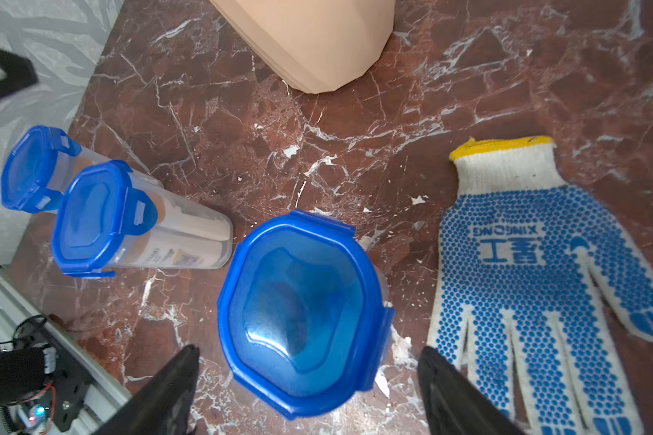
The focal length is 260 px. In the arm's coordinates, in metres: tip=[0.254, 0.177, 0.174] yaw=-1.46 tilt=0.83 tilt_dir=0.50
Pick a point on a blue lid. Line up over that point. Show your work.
Blue lid: at (305, 318)
Going straight down, the gripper lands at: (325, 346)
Offset right in the image ~ -0.009 m
Offset up in the image ~ 0.010 m
Image right, in the arm's axes = (cos(yaw), sin(yaw)) = (cos(-1.46), sin(-1.46)) = (0.111, -0.994)
Image up, in the arm's axes = (-sin(yaw), cos(yaw)) = (0.994, 0.111)
Move = offset right * image right + offset up * image up = -0.009 * (0.111, -0.994) + 0.010 * (0.994, 0.111) = (0.009, 0.010) m
New position = tip + move = (0.254, 0.177) + (0.009, 0.010) = (0.263, 0.187) m
Distance to move = sqrt(0.009**2 + 0.010**2) = 0.013 m
Already lined up (within 0.02 m)? 0.013 < 0.02, so yes
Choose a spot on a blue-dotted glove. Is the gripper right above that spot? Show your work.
Blue-dotted glove: at (528, 237)
Going straight down, the gripper lands at: (325, 346)
Offset right in the image ~ 0.129 m
Offset up in the image ~ 0.062 m
Image right, in the arm's axes = (cos(yaw), sin(yaw)) = (cos(-1.46), sin(-1.46)) = (0.111, -0.994)
Image up, in the arm's axes = (-sin(yaw), cos(yaw)) = (0.994, 0.111)
Move = offset right * image right + offset up * image up = 0.129 * (0.111, -0.994) + 0.062 * (0.994, 0.111) = (0.076, -0.121) m
New position = tip + move = (0.254, 0.177) + (0.076, -0.121) = (0.330, 0.056) m
Distance to move = sqrt(0.076**2 + (-0.121)**2) = 0.143 m
Lined up (within 0.02 m)? 0.143 >= 0.02, so no
